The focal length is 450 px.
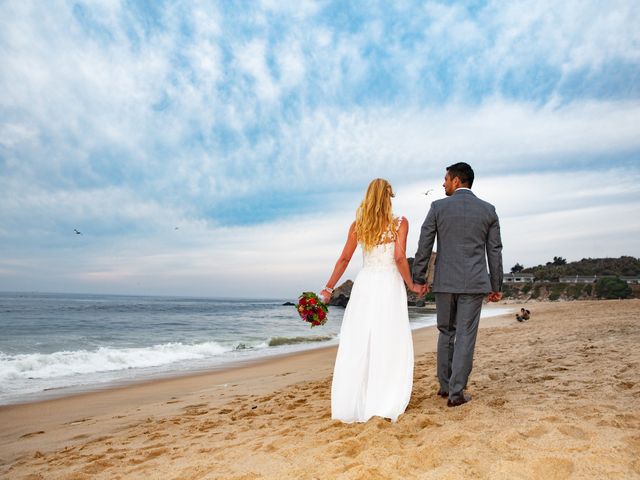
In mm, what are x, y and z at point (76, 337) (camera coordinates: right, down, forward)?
(-11167, 4471, 20797)

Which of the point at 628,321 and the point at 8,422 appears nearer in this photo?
the point at 8,422

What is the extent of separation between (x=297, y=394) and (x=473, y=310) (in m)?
3.23

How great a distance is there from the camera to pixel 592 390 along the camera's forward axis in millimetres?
4402

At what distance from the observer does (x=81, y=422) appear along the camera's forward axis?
6.27 metres

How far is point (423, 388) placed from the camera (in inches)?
220

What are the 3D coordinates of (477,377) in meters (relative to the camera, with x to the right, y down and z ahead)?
(2.05, 1.79, 5.91)

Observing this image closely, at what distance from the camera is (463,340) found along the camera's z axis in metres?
4.31

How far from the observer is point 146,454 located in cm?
404

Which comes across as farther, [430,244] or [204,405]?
[204,405]

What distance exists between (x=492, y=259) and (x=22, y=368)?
12041mm

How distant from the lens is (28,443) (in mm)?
5324

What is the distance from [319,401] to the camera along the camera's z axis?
5.73 m

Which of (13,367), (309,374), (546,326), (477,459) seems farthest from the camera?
(546,326)

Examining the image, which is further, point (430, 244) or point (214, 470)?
point (430, 244)

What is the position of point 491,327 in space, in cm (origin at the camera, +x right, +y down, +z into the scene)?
(698, 356, 1845)

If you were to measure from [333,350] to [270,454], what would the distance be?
11804mm

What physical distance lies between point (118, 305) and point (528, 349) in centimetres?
6279

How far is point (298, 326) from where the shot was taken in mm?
29797

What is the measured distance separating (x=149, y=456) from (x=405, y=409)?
2332mm

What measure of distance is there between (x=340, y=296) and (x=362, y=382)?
64.6 m

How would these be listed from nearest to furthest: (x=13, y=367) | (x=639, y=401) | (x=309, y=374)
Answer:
(x=639, y=401) < (x=309, y=374) < (x=13, y=367)

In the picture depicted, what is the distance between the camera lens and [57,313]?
39.2 meters
